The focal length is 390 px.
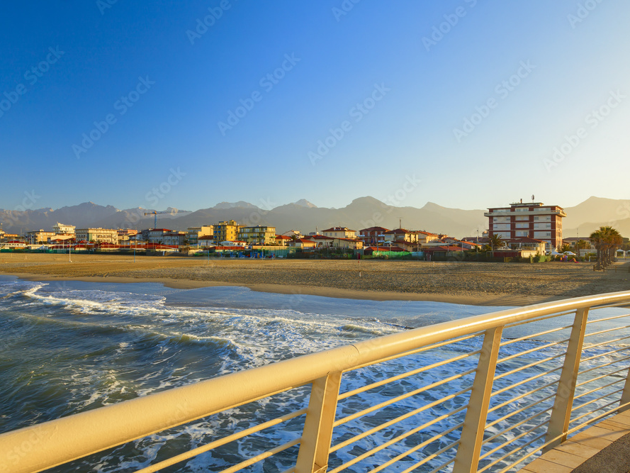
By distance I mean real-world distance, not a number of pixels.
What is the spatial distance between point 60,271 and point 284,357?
32870 mm

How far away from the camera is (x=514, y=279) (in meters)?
26.8

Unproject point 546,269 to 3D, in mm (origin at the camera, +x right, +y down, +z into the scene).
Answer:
(21664, 3147, 37244)

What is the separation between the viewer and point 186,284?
75.0 feet

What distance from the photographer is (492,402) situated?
5.70m

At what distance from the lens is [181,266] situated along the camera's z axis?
40462 millimetres

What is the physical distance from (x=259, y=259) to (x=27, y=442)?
6205 centimetres

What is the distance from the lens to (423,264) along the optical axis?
152 ft

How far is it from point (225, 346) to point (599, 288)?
820 inches

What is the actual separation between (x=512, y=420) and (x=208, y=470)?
3.83m

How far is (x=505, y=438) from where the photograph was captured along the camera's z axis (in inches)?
188

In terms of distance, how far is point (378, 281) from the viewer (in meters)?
24.0

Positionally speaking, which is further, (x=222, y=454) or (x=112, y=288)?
(x=112, y=288)

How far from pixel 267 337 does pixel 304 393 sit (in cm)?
347

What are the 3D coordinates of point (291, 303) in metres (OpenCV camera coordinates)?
(-0.94, 2.68, 15.34)

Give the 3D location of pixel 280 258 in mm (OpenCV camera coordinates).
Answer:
(-5908, 3745, 65125)

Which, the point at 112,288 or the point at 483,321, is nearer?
the point at 483,321

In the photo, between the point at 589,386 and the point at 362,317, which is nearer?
the point at 589,386

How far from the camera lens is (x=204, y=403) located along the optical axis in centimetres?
96

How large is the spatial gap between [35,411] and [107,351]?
2.89 m

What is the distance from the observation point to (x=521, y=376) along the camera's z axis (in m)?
6.66

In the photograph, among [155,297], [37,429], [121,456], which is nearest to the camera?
[37,429]

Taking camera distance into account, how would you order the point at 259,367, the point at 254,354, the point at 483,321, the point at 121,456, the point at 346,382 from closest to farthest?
the point at 259,367 → the point at 483,321 → the point at 121,456 → the point at 346,382 → the point at 254,354
